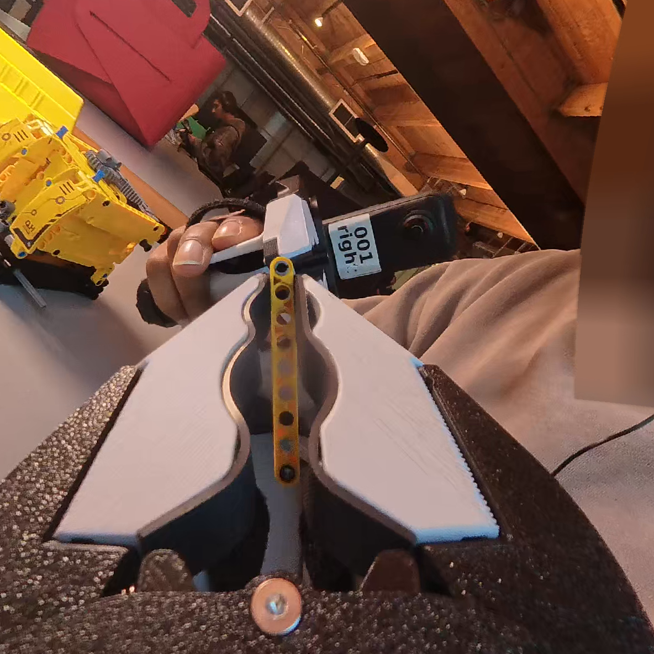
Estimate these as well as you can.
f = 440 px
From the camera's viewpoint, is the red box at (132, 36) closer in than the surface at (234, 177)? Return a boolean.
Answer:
true
